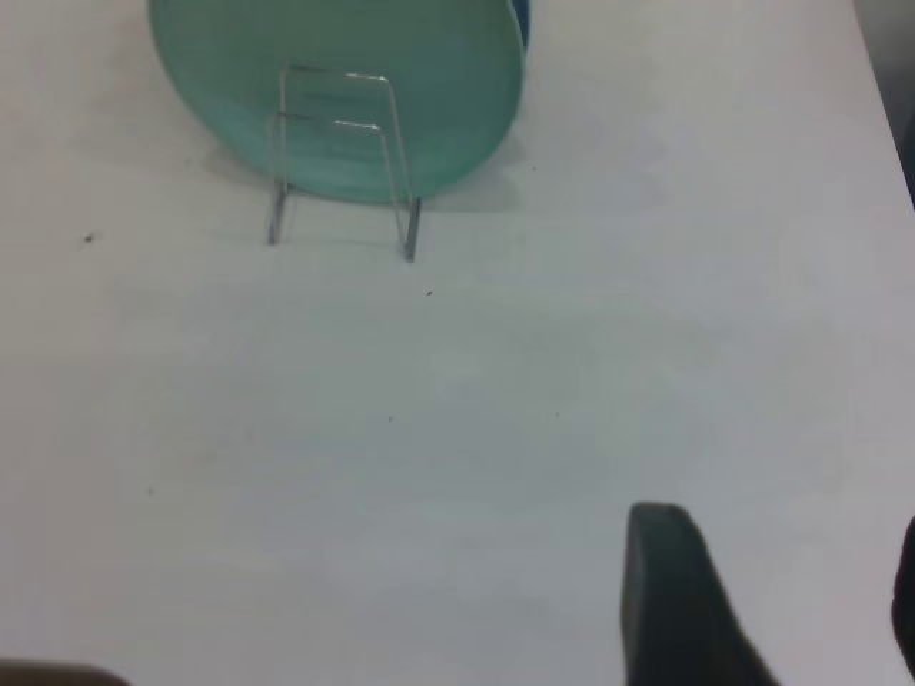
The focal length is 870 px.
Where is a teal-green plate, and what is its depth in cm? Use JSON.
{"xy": [449, 56], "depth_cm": 48.5}
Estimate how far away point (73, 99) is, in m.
0.594
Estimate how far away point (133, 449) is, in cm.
46.2
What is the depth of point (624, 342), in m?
0.507
